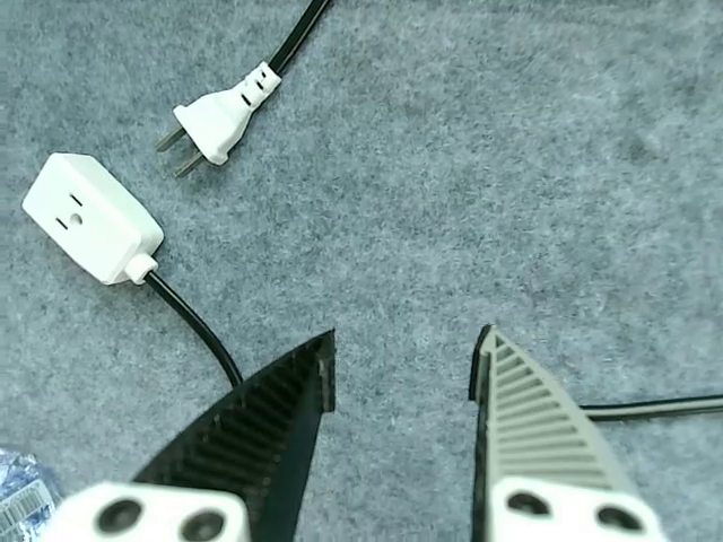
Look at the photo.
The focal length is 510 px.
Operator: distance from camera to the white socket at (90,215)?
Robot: ~0.186 meters
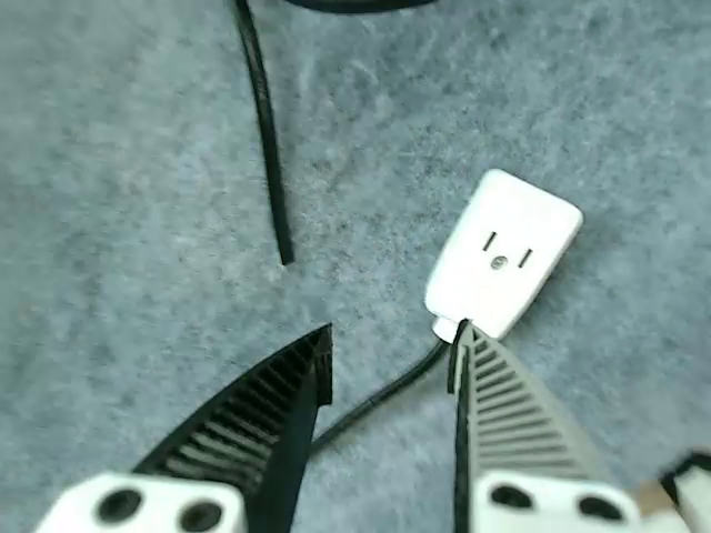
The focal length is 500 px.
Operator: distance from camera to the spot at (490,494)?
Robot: ~0.076 meters
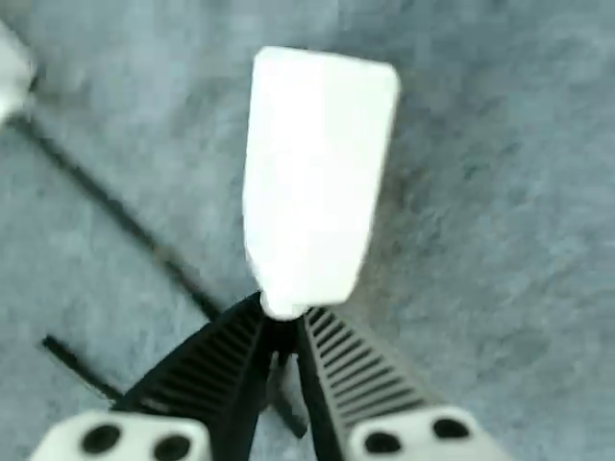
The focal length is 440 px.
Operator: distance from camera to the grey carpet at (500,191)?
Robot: ~0.124 meters
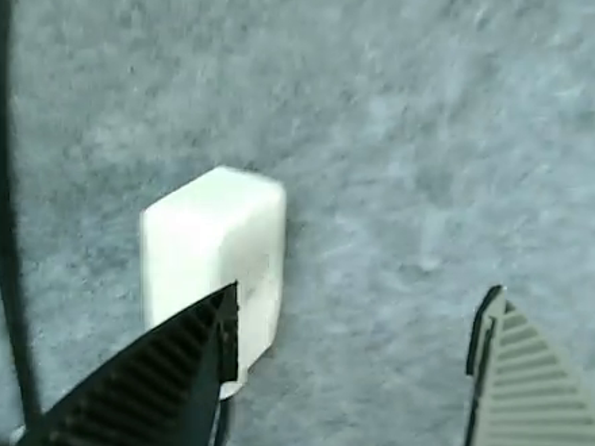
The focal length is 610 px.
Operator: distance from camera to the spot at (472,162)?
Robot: ~0.146 meters
